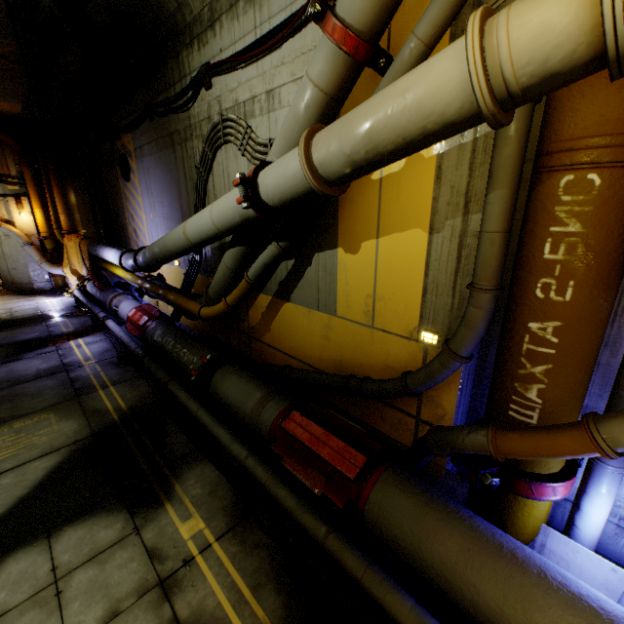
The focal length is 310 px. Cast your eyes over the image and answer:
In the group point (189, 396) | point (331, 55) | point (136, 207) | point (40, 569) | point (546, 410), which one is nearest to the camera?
point (546, 410)

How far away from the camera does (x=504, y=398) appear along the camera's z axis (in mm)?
2996

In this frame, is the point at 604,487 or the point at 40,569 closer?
the point at 604,487

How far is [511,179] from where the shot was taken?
2564 millimetres

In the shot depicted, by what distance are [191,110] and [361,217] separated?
4843 millimetres

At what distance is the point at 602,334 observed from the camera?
2578 millimetres

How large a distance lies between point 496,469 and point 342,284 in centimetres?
276

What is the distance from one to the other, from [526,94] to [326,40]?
81.9 inches

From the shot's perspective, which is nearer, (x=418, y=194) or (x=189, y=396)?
(x=418, y=194)

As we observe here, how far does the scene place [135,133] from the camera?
879cm

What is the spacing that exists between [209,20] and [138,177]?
5.43m

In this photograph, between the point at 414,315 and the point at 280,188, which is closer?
the point at 280,188

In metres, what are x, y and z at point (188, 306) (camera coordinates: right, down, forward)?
(-2.37, -0.10, 6.00)

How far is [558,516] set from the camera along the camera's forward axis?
139 inches

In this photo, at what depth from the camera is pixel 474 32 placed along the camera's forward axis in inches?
65.8

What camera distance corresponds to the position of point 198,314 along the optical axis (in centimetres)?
567

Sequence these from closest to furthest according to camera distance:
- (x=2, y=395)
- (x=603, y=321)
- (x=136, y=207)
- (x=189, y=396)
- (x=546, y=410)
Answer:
(x=603, y=321) → (x=546, y=410) → (x=189, y=396) → (x=2, y=395) → (x=136, y=207)

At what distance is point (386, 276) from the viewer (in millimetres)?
3910

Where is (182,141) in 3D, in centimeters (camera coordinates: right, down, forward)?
(-286, -377, 691)

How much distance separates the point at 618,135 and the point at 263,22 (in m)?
4.63

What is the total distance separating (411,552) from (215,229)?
4.35 meters

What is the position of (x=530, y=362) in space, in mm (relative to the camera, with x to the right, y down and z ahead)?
(1918, 440, 2734)

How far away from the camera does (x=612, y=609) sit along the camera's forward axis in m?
2.24
